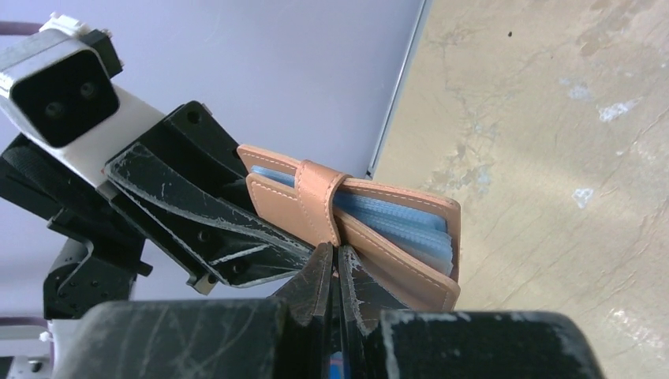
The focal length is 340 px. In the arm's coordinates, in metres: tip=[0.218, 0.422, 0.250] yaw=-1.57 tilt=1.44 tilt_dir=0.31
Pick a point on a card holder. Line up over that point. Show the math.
Card holder: at (398, 223)
Spot straight below the gripper: (652, 287)
Offset right in the image ≈ 0.028 m (measured in the arm's xy plane; from this camera angle, the point appears left of the landing spot)
Offset up in the image ≈ 0.007 m
Image right, in the arm's axes = (cos(yaw), sin(yaw)) = (cos(-1.57), sin(-1.57)) = (0.001, -1.000)
Image up, in the arm's axes = (-sin(yaw), cos(yaw)) = (1.000, 0.001)
Move = offset right * image right + offset up * image up = 0.028 * (0.001, -1.000) + 0.007 * (1.000, 0.001) = (0.007, -0.028) m
Target = tip + move = (0.218, 0.422) + (0.007, -0.028) = (0.225, 0.394) m
Length of the move = sqrt(0.007^2 + (-0.028)^2) = 0.029 m
Lined up before the move (within 0.02 m)? 0.029 >= 0.02, so no
